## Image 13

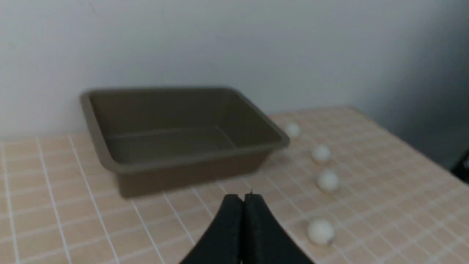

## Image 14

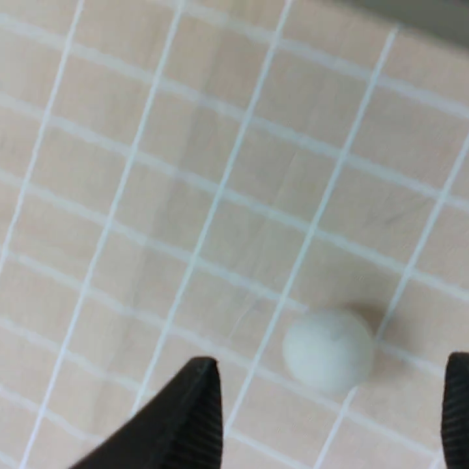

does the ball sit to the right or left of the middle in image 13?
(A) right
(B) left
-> (A) right
